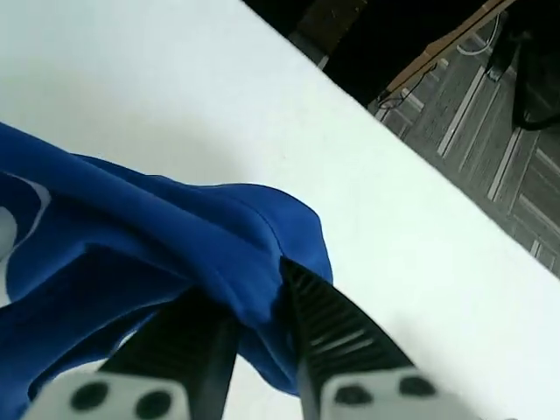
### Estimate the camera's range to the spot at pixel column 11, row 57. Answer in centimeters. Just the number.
22.0

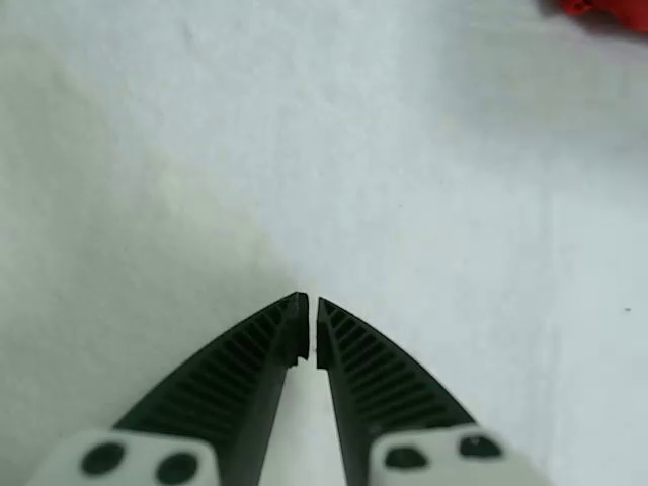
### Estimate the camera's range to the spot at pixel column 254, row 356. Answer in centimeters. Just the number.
10.4

